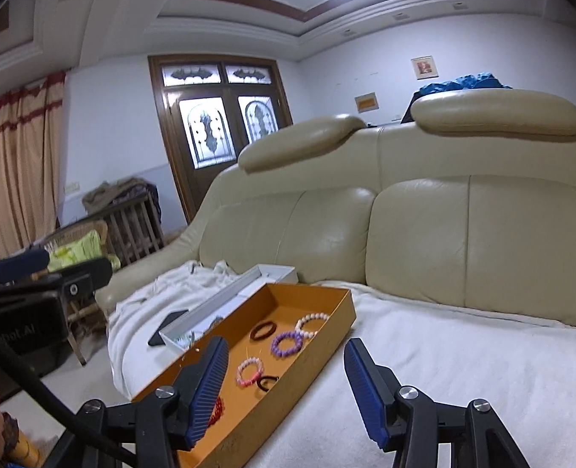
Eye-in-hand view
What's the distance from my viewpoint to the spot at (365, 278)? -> 23.2 inches
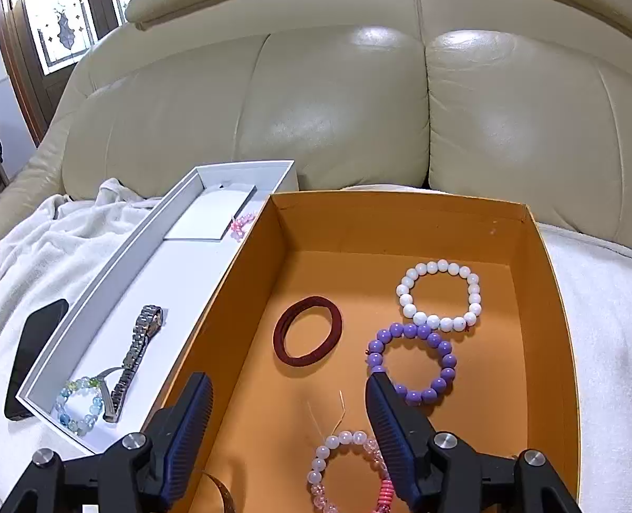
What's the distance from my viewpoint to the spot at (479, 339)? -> 7.5 inches
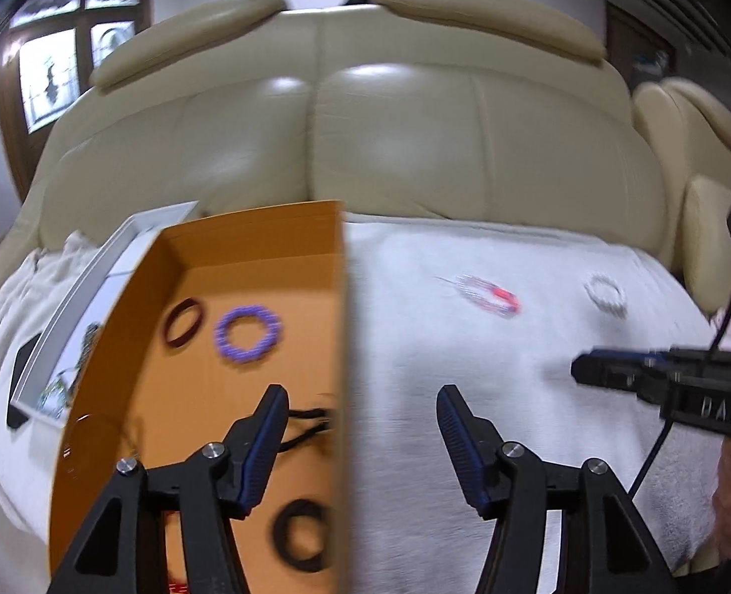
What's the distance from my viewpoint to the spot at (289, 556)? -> 4.8 inches
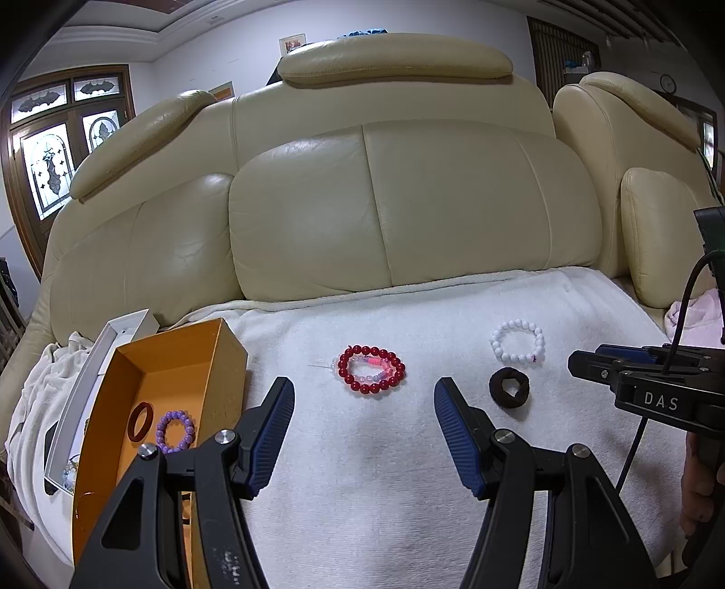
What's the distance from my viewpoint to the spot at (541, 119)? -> 16.7 inches
